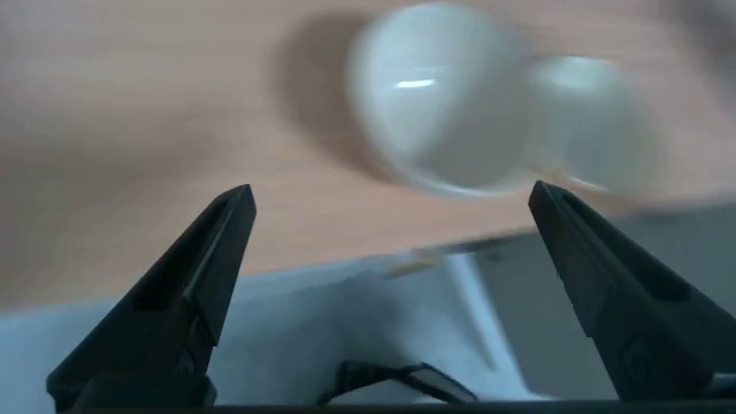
Of the deep bowl at column 444, row 116 and point column 115, row 125, the lower depth value goes to point column 115, row 125.
The photo places point column 557, row 70 at a depth of 14.6 in.
Between point column 622, row 59 and point column 136, row 52, the one that comes first in depth is point column 136, row 52.
The distance of point column 557, row 70 from the deep bowl at column 444, row 116 is about 6.3 in.
Judging by eye, point column 612, row 20 is 17.4 in from the camera.
